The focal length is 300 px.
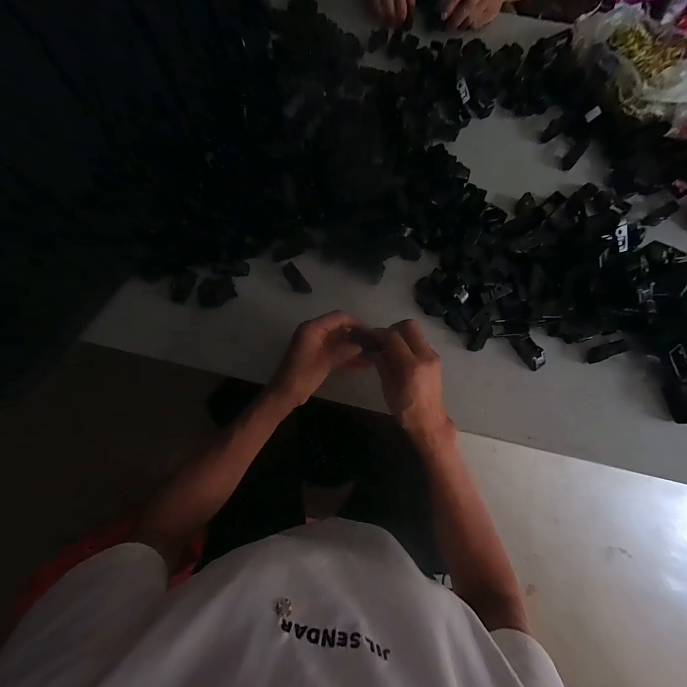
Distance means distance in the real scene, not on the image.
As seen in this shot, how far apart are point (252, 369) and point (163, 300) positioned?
15.8cm

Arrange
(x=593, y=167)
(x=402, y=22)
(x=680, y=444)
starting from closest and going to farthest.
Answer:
1. (x=680, y=444)
2. (x=593, y=167)
3. (x=402, y=22)

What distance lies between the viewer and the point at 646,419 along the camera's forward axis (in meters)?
0.41

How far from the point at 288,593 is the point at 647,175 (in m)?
0.73

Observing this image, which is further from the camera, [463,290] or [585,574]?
[585,574]

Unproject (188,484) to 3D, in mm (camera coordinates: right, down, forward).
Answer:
(-181, 164, 353)

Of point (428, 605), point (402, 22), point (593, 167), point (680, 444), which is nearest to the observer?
point (428, 605)

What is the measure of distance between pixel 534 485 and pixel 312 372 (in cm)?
88.0

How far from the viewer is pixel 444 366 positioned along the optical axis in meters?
0.42

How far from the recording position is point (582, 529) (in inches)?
33.29

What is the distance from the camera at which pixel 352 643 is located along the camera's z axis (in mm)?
206

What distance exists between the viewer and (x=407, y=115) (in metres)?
0.47

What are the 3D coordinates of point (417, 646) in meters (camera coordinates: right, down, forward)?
(0.052, 0.212, 0.212)

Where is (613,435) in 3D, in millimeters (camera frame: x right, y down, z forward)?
(361, 123, 405)

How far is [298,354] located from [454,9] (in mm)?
650

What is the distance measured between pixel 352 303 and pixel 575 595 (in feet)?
3.42

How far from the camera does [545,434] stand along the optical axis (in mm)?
399

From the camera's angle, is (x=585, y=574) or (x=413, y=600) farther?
(x=585, y=574)

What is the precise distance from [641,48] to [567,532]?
1071 mm

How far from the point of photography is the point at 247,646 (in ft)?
0.64

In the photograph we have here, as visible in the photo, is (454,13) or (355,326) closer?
(355,326)

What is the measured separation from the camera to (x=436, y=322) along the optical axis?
428mm

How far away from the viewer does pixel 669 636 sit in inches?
30.82
